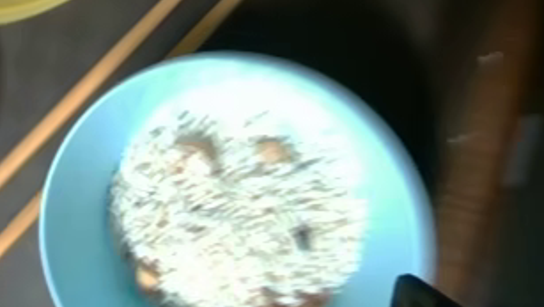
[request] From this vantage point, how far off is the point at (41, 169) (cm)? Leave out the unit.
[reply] 22.7
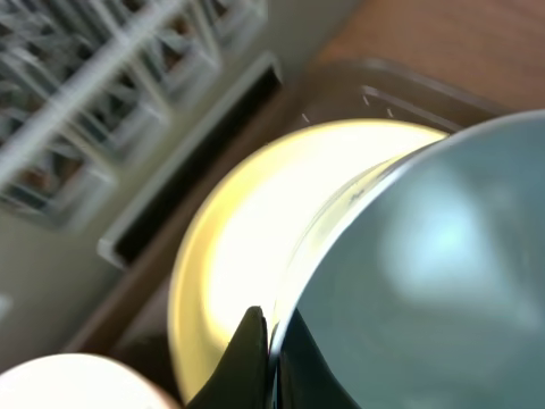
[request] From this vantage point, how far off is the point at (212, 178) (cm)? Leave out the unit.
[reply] 22.4
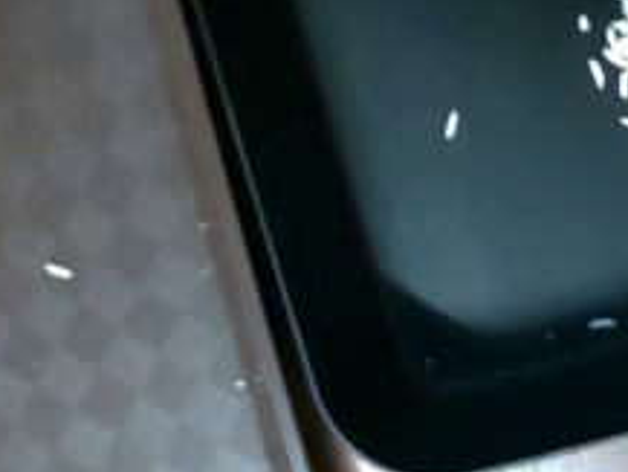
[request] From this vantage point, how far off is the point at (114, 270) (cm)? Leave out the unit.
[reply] 25.5
